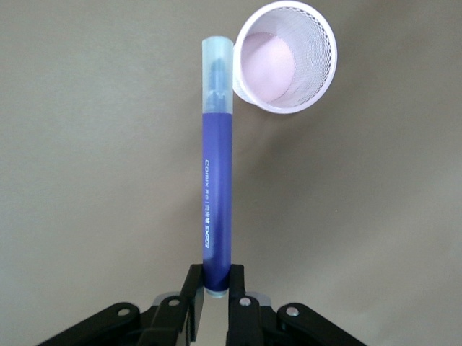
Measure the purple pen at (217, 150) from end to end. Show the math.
Physical size ≈ 13.4 cm
Endpoints: (217, 36), (217, 297)
Apparent size = 297 − 36 = 261 px
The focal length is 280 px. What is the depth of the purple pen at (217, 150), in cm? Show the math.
Depth = focal length × physical size ÷ apparent size = 280 × 13.4 ÷ 261 = 14.4 cm
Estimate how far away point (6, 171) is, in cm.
32.3
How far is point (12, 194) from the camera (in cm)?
33.1
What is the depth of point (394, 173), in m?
0.39
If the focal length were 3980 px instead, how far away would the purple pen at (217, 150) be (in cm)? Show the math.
Depth = focal length × physical size ÷ apparent size = 3980 × 13.4 ÷ 261 = 204.3 cm
